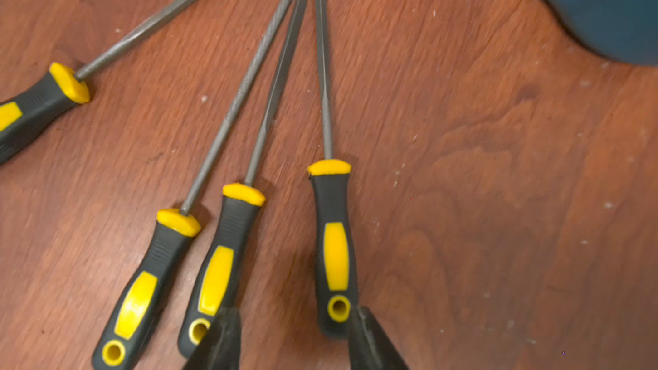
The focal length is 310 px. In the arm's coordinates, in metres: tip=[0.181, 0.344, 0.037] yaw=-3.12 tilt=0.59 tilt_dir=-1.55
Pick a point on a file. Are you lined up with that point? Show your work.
File: at (333, 254)
Going straight down, the gripper lands at: (302, 299)
Error right in the picture ≈ 0.011 m
Error up in the picture ≈ 0.019 m
Picture right, in the arm's axes = (cos(yaw), sin(yaw)) = (cos(-3.12), sin(-3.12)) = (-1.000, -0.022)
Picture up, in the arm's axes = (-sin(yaw), cos(yaw)) = (0.022, -1.000)
Move = error right · picture right + error up · picture up = 0.011 · (-1.000, -0.022) + 0.019 · (0.022, -1.000) = (-0.011, -0.019) m
Target = tip + move = (0.181, 0.344) + (-0.011, -0.019) = (0.170, 0.325) m
Length of the move = √((-0.011)² + (-0.019)²) = 0.022 m
Lined up (within 0.02 m)? 0.022 ≥ 0.02, so no
